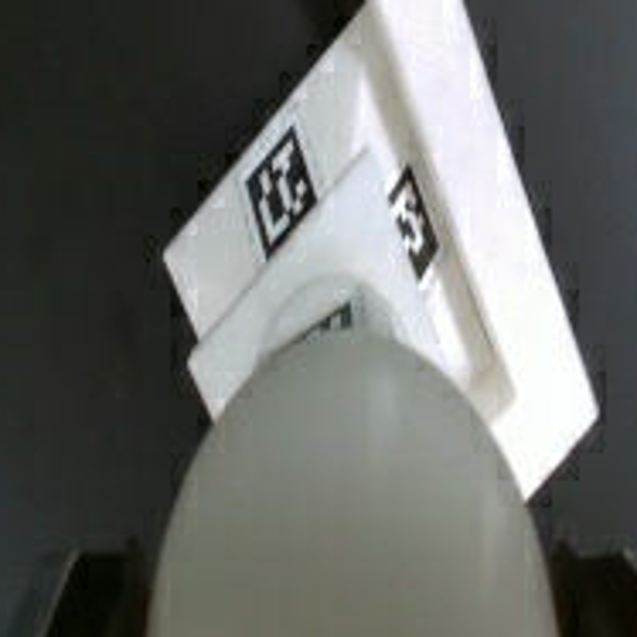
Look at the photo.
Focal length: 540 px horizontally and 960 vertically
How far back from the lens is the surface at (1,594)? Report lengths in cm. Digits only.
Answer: 22.0
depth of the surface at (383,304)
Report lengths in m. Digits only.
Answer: 0.137
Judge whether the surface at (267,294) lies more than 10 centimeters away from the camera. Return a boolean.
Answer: True
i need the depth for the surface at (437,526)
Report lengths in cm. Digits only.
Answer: 7.0
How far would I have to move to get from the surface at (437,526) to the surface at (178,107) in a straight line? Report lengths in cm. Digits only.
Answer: 14.9
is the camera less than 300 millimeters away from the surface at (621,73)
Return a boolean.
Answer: True
